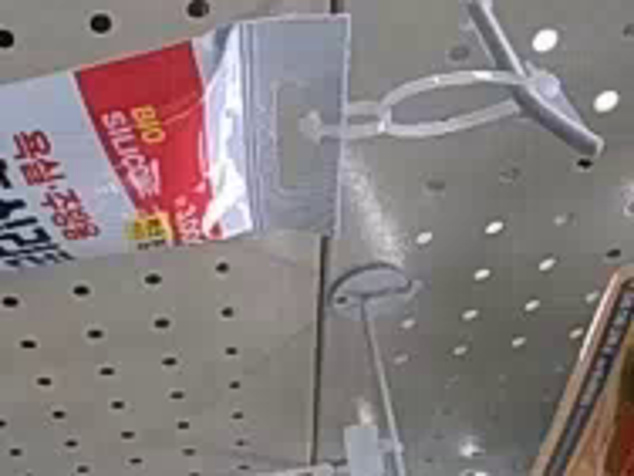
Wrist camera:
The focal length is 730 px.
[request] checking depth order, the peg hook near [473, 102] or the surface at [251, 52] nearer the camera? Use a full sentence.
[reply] Between the peg hook near [473, 102] and the surface at [251, 52], the one closer to the camera is the surface at [251, 52].
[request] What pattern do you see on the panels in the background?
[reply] Rows of small round holes
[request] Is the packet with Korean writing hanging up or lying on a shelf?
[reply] It is hanging up by a clear plastic loop.
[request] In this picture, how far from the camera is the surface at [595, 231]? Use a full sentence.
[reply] In this image, the depth of the surface at [595, 231] is roughly 33.3 centimeters.
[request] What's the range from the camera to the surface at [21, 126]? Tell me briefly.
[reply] The surface at [21, 126] sits 10.9 centimeters from the camera.
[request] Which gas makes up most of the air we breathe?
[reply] Nitrogen
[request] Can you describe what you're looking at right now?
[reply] I see a store-style display with perforated grey panels, metal hooks, and a red and white package with Korean writing hanging from a clear plastic loop.
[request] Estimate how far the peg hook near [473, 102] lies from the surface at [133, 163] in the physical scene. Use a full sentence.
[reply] Measured point to point, the surface at [133, 163] and the peg hook near [473, 102] are 17.1 centimeters apart.
